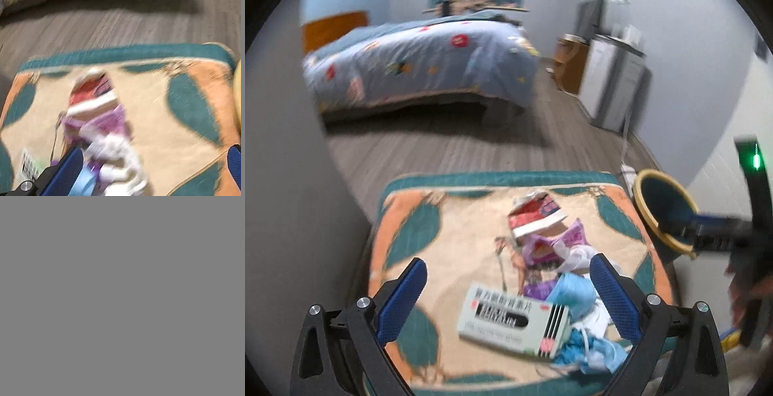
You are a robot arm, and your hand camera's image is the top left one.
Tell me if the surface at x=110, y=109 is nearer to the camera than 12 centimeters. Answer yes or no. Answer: No.
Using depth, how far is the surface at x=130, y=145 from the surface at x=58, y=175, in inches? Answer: 7.7 inches.
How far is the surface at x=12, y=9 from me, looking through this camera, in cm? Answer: 126.5 centimeters.
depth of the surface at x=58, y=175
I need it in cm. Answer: 8.4 centimeters.
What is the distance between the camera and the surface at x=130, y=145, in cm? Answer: 27.1 centimeters.
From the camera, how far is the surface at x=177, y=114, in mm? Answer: 264 millimeters.
